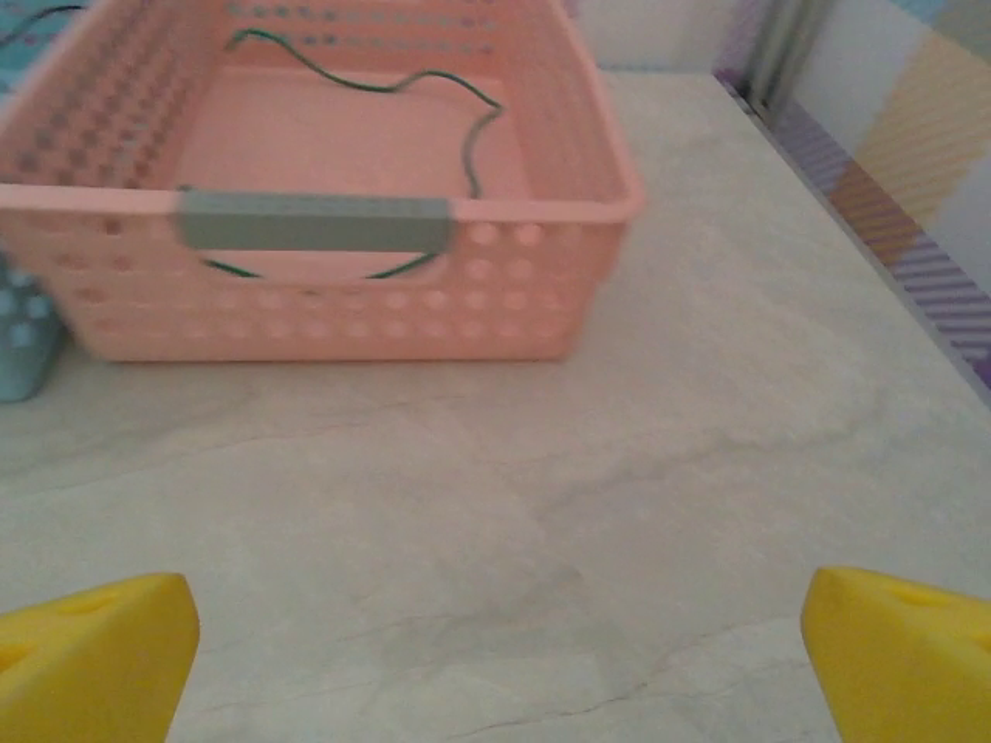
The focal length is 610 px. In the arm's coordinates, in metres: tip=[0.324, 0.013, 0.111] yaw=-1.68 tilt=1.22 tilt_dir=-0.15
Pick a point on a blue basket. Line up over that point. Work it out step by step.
Blue basket: at (33, 333)
Spot straight below the gripper: below the picture
Gap right in the picture ~ -0.162 m
Gap up in the picture ~ 0.124 m
Picture right, in the arm's axes = (cos(yaw), sin(yaw)) = (cos(-1.68), sin(-1.68)) = (-0.109, -0.994)
Picture up, in the arm's axes = (-sin(yaw), cos(yaw)) = (0.994, -0.109)
Move = gap right * picture right + gap up * picture up = -0.162 * (-0.109, -0.994) + 0.124 * (0.994, -0.109) = (0.141, 0.148) m
Goal = tip + move = (0.324, 0.013) + (0.141, 0.148) = (0.465, 0.161) m
Length of the move = sqrt(0.141**2 + 0.148**2) = 0.204 m
Already lined up (within 0.02 m)? 0.204 >= 0.02, so no
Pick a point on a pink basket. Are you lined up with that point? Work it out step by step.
Pink basket: at (171, 155)
Spot straight below the gripper: below the picture
Gap right in the picture ~ -0.162 m
Gap up in the picture ~ 0.262 m
Picture right, in the arm's axes = (cos(yaw), sin(yaw)) = (cos(-1.68), sin(-1.68)) = (-0.109, -0.994)
Picture up, in the arm's axes = (-sin(yaw), cos(yaw)) = (0.994, -0.109)
Move = gap right * picture right + gap up * picture up = -0.162 * (-0.109, -0.994) + 0.262 * (0.994, -0.109) = (0.278, 0.132) m
Goal = tip + move = (0.324, 0.013) + (0.278, 0.132) = (0.602, 0.145) m
Length of the move = sqrt(0.278**2 + 0.132**2) = 0.308 m
Lined up (within 0.02 m)? 0.308 >= 0.02, so no
